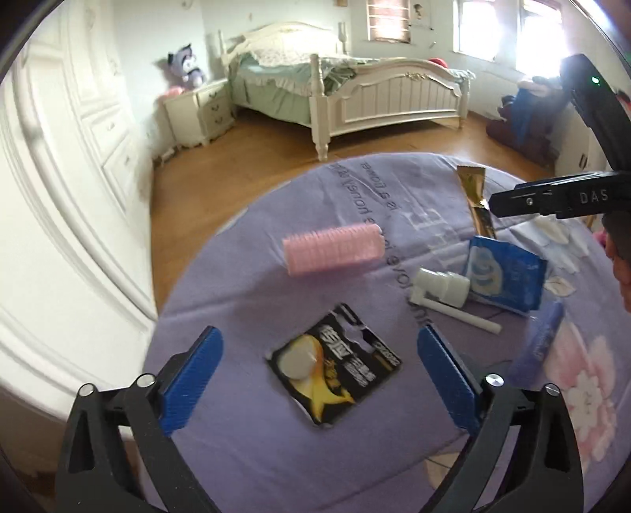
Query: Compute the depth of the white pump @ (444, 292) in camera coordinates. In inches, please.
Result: 5.7
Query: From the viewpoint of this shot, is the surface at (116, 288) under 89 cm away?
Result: yep
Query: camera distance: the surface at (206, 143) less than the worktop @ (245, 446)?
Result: nope
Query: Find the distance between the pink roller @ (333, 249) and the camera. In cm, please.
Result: 16.2
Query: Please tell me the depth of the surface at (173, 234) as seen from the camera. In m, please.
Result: 1.071
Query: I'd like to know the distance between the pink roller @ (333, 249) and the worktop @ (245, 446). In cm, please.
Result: 13.5
